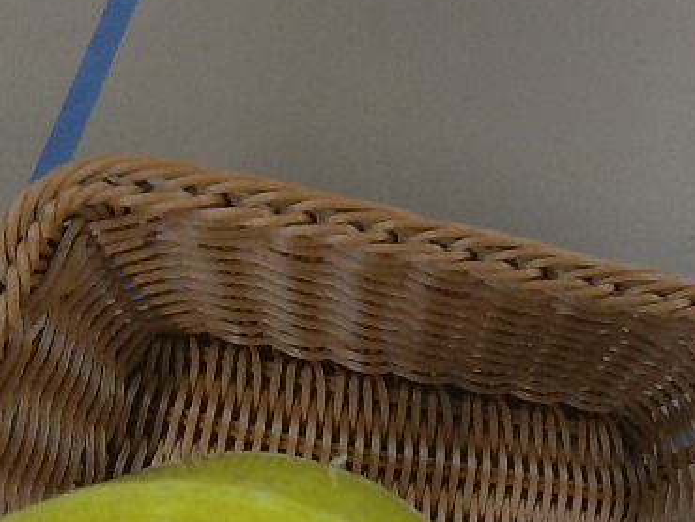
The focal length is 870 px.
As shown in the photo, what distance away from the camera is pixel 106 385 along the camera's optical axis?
10.73 inches

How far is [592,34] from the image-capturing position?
0.365 meters

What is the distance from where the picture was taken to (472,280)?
9.98 inches

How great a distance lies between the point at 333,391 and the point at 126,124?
0.406 feet

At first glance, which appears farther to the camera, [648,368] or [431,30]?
[431,30]

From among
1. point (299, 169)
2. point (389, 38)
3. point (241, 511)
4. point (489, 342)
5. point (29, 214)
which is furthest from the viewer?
point (389, 38)

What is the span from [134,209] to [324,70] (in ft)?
0.403

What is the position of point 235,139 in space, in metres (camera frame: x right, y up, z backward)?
(-0.041, 0.044, -0.328)

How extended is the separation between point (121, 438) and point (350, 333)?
0.078 metres

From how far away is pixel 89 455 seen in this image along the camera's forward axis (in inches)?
10.41

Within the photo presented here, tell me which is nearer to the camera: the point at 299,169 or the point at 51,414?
the point at 51,414

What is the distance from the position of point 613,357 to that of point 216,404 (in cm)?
12.8

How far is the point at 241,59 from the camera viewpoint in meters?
0.340

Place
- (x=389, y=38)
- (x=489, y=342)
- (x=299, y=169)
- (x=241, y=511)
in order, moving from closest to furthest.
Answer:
(x=241, y=511) < (x=489, y=342) < (x=299, y=169) < (x=389, y=38)

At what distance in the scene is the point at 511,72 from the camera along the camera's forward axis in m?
0.353

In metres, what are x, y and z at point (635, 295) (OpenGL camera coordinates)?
(0.085, -0.010, -0.252)

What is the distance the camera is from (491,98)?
347 millimetres

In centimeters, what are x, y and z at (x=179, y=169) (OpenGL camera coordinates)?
(-4.7, 2.5, -25.1)

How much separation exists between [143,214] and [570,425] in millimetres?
155

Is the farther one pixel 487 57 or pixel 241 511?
pixel 487 57

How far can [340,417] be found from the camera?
0.936 ft

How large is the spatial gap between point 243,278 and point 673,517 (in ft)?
0.518

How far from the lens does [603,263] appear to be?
0.255 metres
